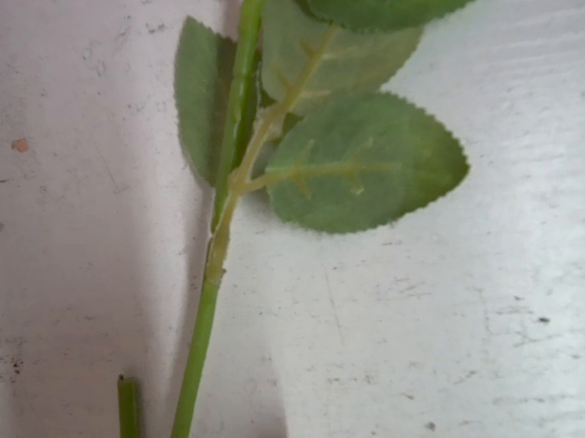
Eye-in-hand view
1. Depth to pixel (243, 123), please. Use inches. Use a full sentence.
The distance between the camera and pixel (243, 123) comes out to 4.3 inches.
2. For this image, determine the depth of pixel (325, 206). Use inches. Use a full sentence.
Judging by eye, pixel (325, 206) is 4.2 inches from the camera.
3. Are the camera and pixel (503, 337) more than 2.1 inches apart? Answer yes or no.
Yes
